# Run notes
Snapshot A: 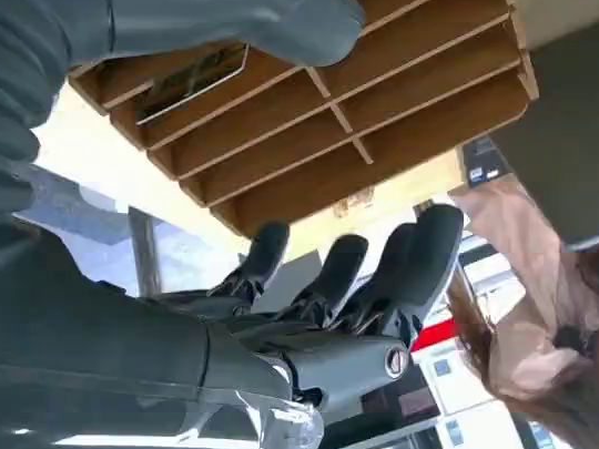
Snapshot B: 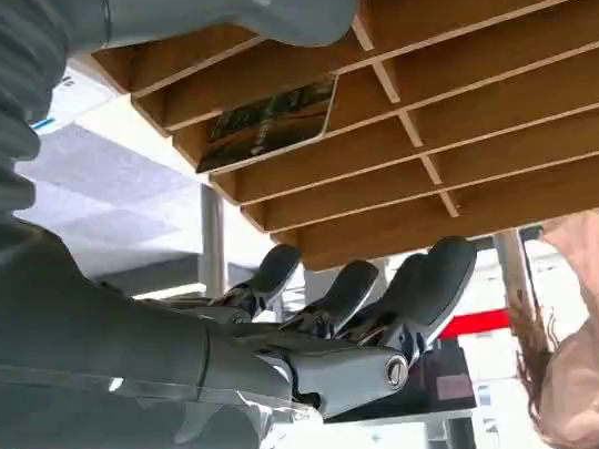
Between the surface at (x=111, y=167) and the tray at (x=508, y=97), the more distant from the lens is the surface at (x=111, y=167).
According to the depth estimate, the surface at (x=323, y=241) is 11.2 inches from the camera.
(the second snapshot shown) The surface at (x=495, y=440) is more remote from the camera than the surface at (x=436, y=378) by 80.3 inches.
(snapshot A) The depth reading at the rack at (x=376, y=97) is 10.5 inches.
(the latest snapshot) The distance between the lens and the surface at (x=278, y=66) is 7.7 inches.
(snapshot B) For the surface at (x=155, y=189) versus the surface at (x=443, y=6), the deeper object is the surface at (x=155, y=189).
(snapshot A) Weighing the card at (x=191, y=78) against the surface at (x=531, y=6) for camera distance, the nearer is the card at (x=191, y=78).
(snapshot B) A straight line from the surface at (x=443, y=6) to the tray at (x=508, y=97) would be 2.0 inches long.
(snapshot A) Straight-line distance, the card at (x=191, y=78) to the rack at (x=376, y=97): 4.0 inches.
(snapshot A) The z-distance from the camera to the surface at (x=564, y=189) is 10.7 inches.
